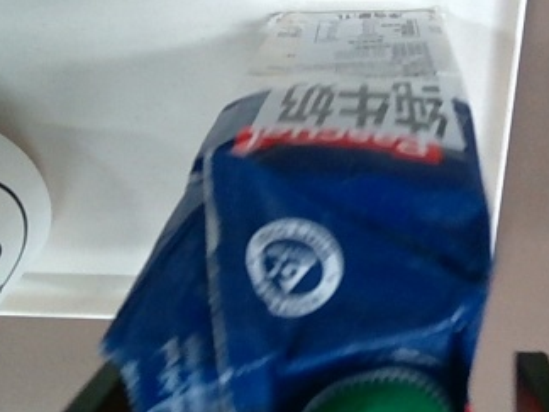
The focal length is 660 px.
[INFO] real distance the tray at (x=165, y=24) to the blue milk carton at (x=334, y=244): 7.6 inches.
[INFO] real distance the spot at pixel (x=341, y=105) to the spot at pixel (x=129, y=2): 6.3 inches.
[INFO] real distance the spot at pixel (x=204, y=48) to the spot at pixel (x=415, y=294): 7.8 inches.
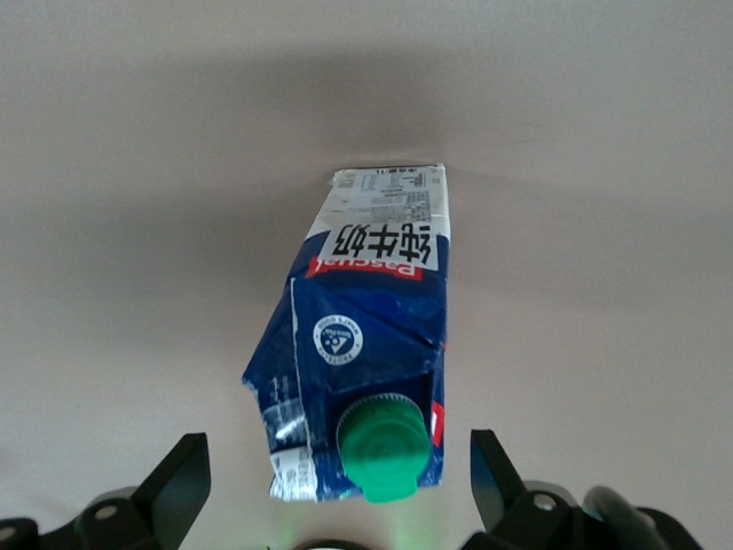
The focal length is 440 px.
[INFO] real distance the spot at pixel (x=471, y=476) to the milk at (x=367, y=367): 2.0 inches.
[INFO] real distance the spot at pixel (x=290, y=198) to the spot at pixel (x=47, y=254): 8.8 inches.
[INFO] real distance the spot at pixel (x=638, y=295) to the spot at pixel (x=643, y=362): 2.7 inches.
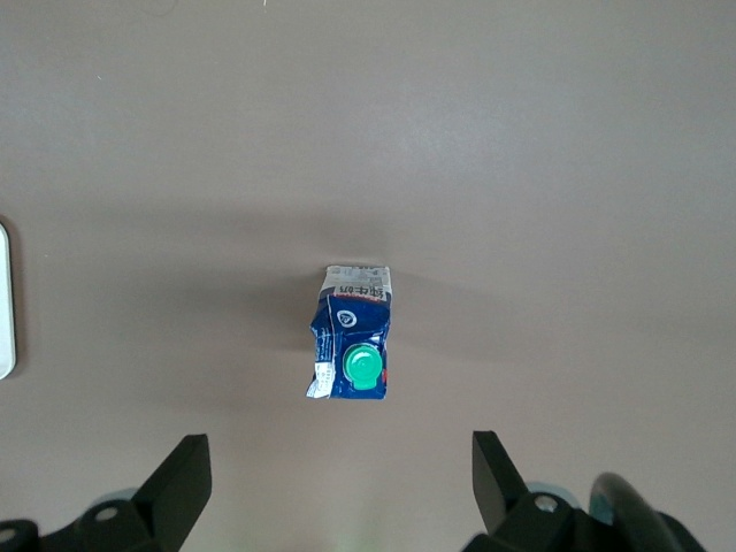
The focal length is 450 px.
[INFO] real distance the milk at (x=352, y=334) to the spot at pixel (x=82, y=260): 15.5 inches.
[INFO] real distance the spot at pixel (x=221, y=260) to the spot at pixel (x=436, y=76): 13.0 inches.
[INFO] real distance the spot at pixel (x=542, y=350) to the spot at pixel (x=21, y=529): 22.0 inches.
